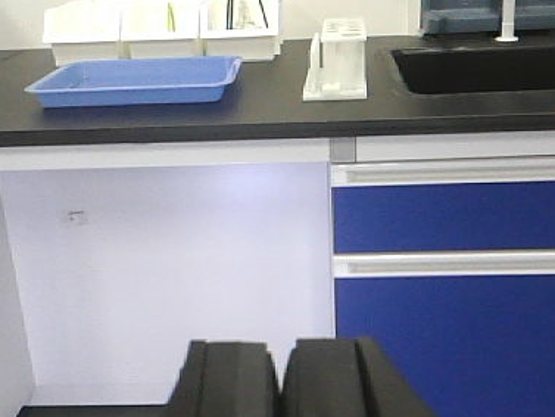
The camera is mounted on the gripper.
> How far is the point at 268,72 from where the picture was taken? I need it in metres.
1.334 m
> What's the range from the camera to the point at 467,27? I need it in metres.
1.552 m
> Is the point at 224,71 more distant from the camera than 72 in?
no
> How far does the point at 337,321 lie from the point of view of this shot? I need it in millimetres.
1146 mm
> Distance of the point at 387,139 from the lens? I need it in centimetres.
102.2 cm
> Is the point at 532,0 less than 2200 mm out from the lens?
yes
